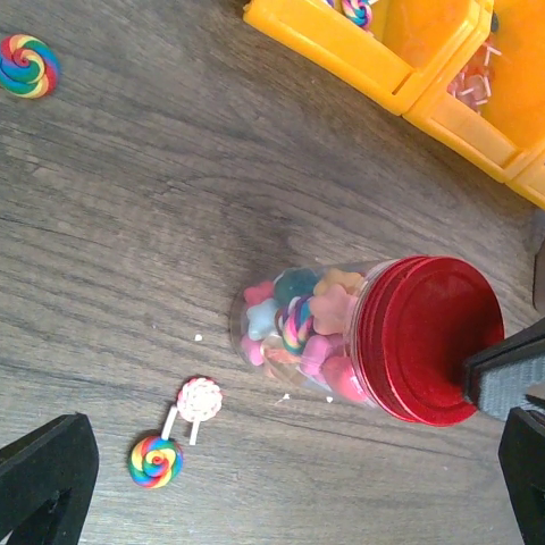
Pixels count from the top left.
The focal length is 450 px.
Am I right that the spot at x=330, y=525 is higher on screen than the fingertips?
no
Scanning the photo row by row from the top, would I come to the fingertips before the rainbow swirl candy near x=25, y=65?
no
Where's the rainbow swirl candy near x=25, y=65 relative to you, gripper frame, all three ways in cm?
12 to the left / 7 up / 15 forward
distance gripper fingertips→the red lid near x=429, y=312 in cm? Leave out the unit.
9
